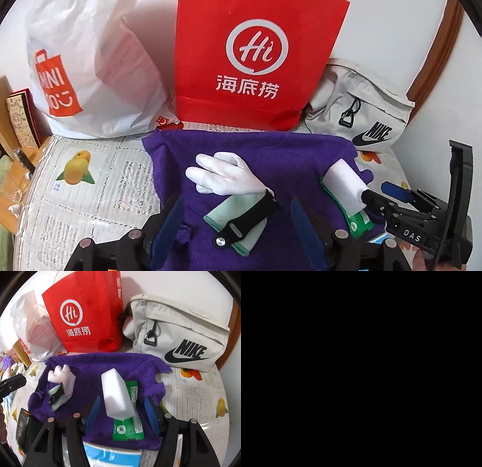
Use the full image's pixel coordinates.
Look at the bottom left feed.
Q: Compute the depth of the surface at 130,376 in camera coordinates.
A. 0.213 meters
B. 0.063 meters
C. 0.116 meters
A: A
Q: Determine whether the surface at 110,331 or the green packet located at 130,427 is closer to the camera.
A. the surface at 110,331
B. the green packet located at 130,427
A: B
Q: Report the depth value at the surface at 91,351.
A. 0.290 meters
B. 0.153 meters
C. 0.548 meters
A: A
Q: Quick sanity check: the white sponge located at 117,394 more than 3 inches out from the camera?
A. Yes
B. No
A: A
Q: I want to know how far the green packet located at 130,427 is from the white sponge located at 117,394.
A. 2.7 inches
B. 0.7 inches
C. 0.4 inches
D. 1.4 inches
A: A
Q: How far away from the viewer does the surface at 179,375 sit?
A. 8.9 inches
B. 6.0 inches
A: A
